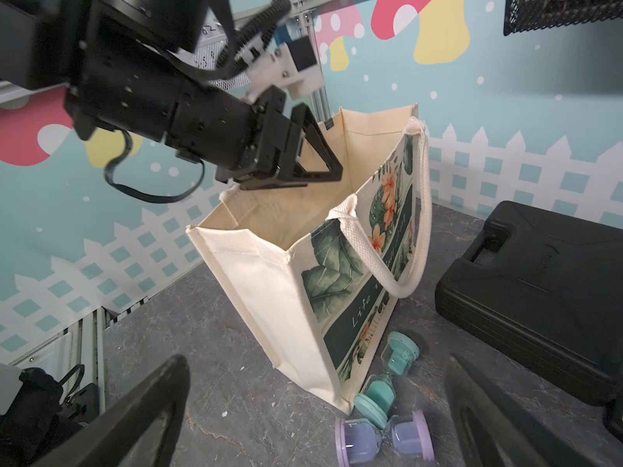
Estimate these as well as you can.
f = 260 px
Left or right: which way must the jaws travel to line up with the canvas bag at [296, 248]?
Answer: I'm going with left.
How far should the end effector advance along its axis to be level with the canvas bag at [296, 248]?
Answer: About 10.6 cm along the axis.
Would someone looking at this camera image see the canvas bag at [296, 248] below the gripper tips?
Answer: No.
